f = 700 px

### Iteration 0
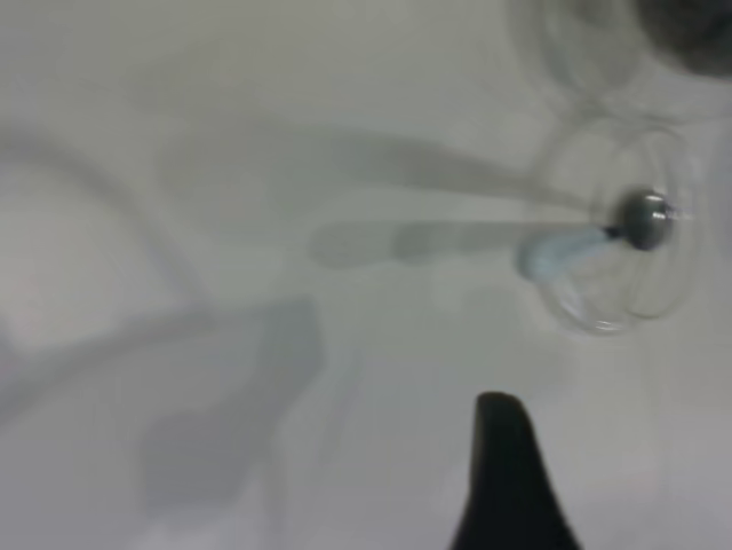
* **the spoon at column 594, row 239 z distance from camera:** 0.294 m.
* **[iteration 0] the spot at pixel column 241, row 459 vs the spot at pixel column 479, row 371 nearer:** The spot at pixel column 241, row 459.
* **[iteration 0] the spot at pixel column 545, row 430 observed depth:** 0.288 m.

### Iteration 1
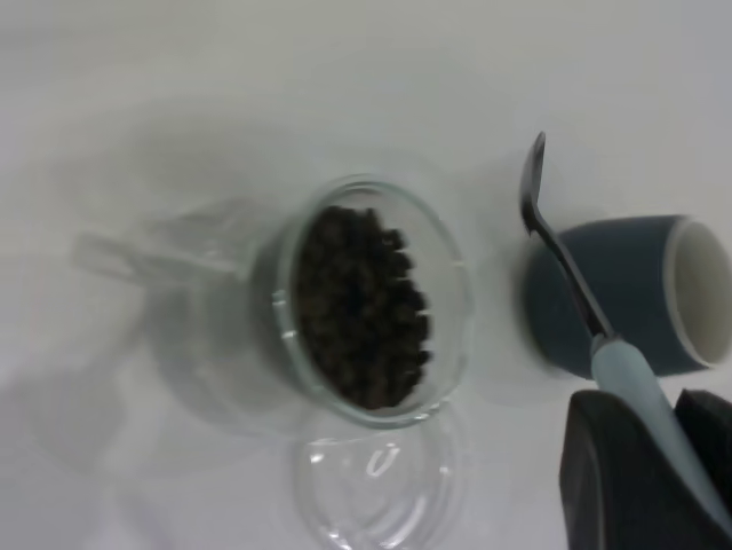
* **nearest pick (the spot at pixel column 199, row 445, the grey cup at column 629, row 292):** The spot at pixel column 199, row 445.
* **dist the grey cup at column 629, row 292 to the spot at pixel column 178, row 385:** 0.230 m.
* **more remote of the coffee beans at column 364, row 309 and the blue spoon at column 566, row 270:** The blue spoon.

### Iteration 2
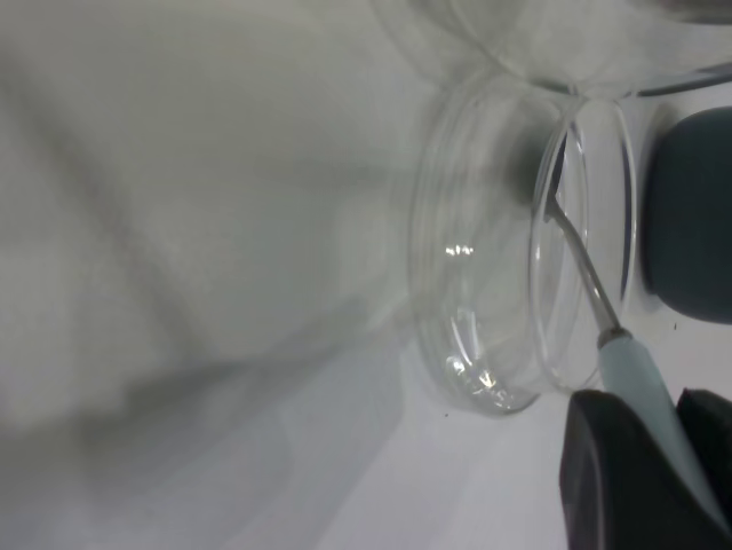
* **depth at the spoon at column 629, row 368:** 0.127 m.
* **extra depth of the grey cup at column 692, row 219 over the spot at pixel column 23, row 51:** 0.204 m.

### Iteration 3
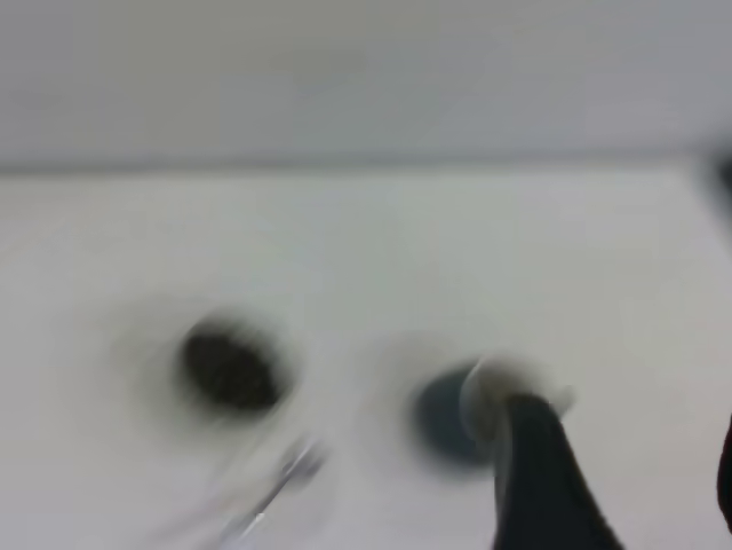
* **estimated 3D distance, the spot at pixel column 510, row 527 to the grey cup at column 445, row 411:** 0.536 m.
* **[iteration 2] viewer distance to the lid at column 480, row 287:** 0.188 m.
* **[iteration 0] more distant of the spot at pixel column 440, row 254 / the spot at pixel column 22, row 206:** The spot at pixel column 440, row 254.
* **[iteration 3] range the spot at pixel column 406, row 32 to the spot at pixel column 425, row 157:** 0.187 m.
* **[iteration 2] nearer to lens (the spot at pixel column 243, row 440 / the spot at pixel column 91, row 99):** The spot at pixel column 91, row 99.
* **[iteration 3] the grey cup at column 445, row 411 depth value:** 0.613 m.
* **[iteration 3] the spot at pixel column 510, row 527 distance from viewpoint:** 0.086 m.
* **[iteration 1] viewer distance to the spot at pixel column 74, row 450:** 0.252 m.
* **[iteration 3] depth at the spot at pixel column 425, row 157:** 0.765 m.
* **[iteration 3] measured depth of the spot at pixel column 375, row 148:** 0.732 m.
